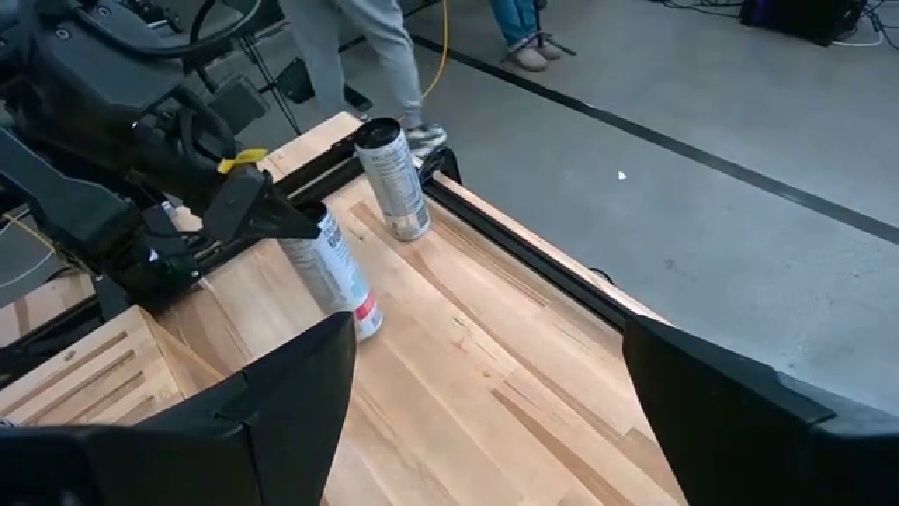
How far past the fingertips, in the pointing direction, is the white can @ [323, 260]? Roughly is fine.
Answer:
around 0.31 metres
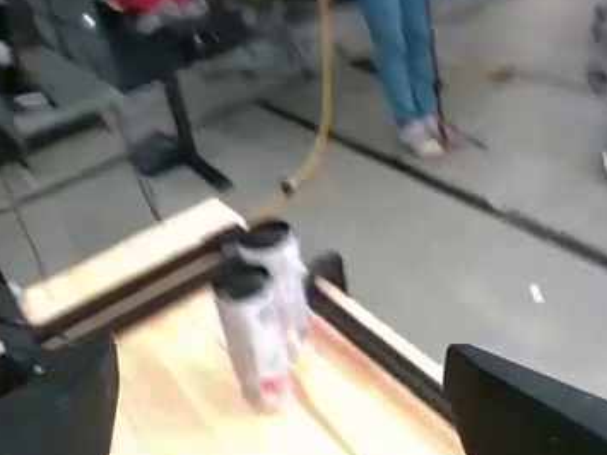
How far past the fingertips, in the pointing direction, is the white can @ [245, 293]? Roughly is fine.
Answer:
around 0.35 metres
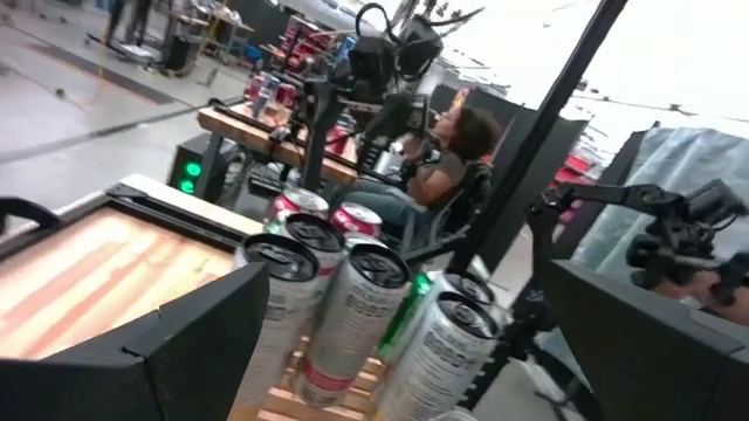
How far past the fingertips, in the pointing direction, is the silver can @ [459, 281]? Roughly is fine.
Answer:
around 0.20 metres
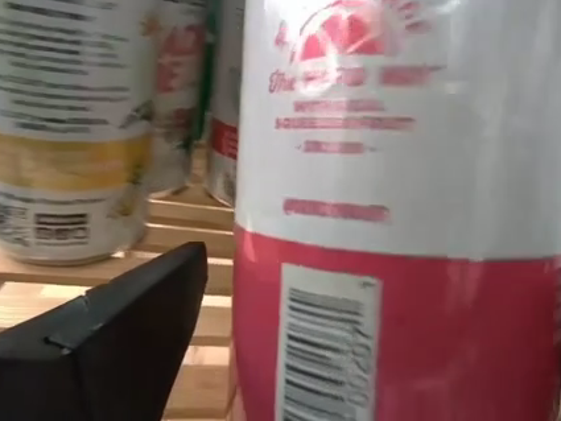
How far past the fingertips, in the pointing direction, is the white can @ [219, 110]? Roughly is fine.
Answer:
around 0.11 metres
